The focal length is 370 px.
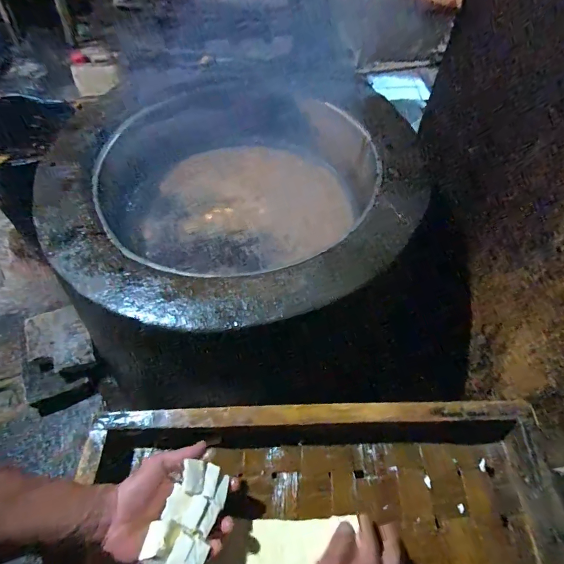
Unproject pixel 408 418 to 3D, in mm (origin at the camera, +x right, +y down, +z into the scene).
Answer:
(173, 186, 504)

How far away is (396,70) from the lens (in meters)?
2.188

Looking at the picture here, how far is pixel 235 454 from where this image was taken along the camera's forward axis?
1.732ft

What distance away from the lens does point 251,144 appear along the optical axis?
1494 mm

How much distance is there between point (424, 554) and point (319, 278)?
492 millimetres

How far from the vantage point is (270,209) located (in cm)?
127.0

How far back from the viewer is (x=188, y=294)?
0.778 m

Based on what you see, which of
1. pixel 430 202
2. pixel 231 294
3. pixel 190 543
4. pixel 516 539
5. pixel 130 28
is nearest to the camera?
pixel 190 543

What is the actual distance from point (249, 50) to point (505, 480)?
4.495 feet

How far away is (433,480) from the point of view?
1.664 ft

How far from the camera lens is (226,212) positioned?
1258 millimetres

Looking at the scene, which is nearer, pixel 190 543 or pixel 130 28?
pixel 190 543

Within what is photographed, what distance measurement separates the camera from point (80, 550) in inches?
17.45

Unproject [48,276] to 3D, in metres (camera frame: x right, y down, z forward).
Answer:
(-1.032, -0.025, 1.635)

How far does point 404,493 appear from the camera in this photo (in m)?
0.501

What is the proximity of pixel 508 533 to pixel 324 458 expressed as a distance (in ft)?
0.806

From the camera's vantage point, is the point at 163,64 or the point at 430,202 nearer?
the point at 430,202

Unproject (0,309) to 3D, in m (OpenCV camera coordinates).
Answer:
(-1.220, 0.121, 1.600)

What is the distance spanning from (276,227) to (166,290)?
0.522m

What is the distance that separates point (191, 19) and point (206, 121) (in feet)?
1.044

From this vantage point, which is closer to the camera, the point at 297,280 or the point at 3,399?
the point at 297,280

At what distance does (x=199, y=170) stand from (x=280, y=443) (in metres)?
1.067

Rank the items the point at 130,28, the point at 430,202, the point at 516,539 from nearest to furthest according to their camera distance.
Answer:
the point at 516,539, the point at 430,202, the point at 130,28
